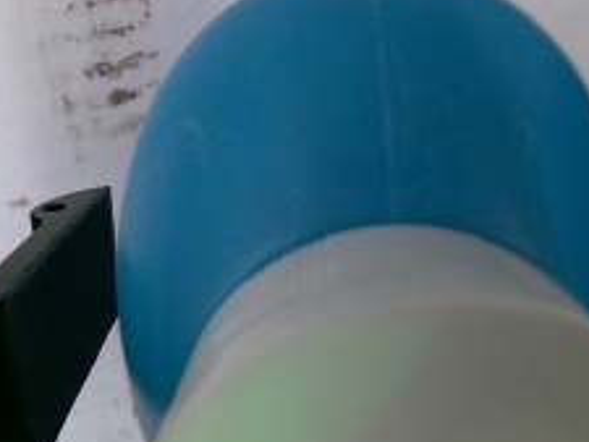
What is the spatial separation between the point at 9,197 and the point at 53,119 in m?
0.037

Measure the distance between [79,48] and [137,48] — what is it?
21 millimetres

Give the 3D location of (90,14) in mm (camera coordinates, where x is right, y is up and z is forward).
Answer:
(-73, 74, 199)

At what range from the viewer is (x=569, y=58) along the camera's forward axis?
0.199 m

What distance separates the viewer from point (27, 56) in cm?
20.3

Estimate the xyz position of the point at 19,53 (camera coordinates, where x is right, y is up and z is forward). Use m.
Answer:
(-0.101, 0.062, 0.203)

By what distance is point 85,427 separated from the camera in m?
0.248

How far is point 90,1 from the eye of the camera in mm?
198

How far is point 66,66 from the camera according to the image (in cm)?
20.4

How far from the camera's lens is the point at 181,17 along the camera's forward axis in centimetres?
19.9

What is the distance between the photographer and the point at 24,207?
0.723 ft

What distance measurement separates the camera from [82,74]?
0.672ft

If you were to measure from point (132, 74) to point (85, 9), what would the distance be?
28 mm
